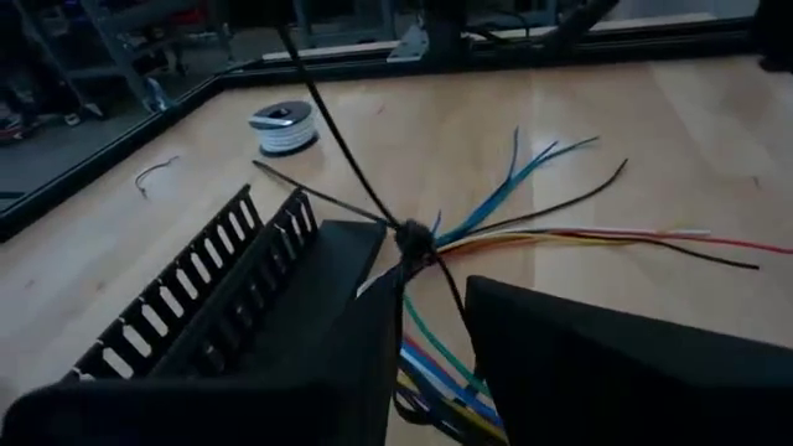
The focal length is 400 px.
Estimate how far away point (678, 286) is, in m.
0.220
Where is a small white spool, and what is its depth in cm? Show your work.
Pixel: (281, 123)
Opposite edges: (257, 135), (314, 121)
Span in the image = √((314 - 257)² + (135 - 121)²) = 59 px
Physical span ≈ 6.1 cm
Distance from the camera = focal length × physical span / span in the image = 400 × 6.1 / 59 = 41.4 cm
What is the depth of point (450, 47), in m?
0.528
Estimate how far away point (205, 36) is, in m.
3.738
